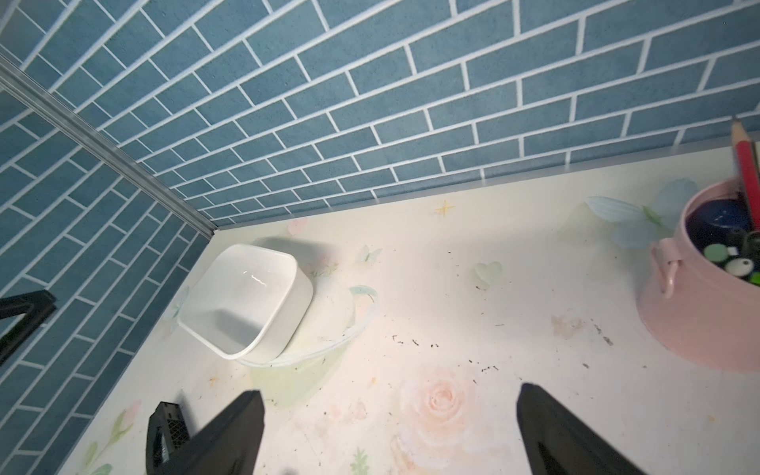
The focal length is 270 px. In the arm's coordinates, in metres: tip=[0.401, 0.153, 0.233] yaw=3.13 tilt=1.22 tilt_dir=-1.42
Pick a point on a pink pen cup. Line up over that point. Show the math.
Pink pen cup: at (698, 305)
Where the gripper would land: (481, 461)
Offset right in the image ≈ 0.187 m
Offset up in the image ≈ 0.078 m
Image right, in the arm's axes = (cos(yaw), sin(yaw)) = (cos(3.13), sin(3.13)) = (-1.000, 0.012)
Image up, in the arm's axes = (-sin(yaw), cos(yaw)) = (-0.012, -1.000)
Move = offset right × image right + offset up × image up = 0.187 × (-1.000, 0.012) + 0.078 × (-0.012, -1.000) = (-0.188, -0.076) m
Goal = tip + move = (0.401, 0.153) + (-0.188, -0.076) = (0.213, 0.077) m
Length of the move = √((-0.188)² + (-0.076)²) = 0.203 m
Already lined up (within 0.02 m)? 0.203 ≥ 0.02, so no
